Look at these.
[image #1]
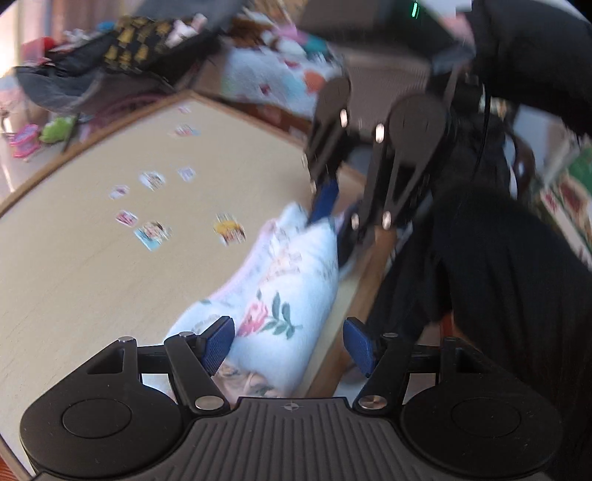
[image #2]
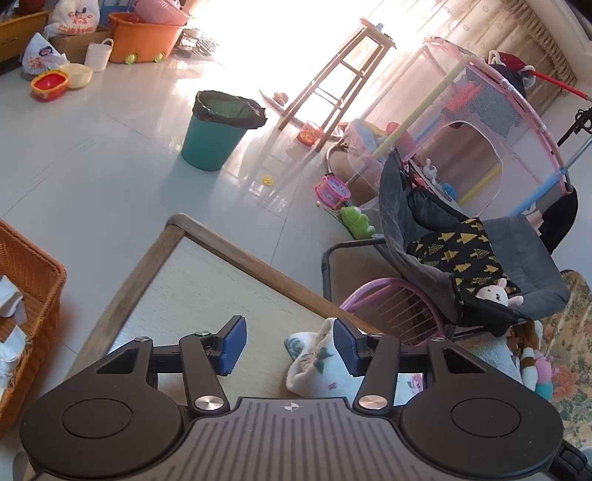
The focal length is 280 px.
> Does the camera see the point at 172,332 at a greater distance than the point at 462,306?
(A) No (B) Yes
A
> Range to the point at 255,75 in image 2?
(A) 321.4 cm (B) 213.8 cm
B
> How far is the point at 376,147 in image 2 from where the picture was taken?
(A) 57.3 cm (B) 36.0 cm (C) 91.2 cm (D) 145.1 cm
D
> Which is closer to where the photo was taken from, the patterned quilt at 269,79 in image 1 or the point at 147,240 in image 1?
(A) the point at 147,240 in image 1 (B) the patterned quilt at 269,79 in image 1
A
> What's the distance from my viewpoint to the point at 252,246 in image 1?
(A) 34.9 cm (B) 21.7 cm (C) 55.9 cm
B
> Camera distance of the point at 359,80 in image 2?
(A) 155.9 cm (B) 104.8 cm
A
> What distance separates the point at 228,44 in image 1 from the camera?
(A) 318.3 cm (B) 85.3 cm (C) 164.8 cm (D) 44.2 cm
B
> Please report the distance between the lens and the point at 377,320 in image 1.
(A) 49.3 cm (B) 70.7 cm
A
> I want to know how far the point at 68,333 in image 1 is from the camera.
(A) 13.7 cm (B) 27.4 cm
A
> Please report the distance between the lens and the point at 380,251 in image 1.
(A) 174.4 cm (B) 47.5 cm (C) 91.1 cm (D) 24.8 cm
D
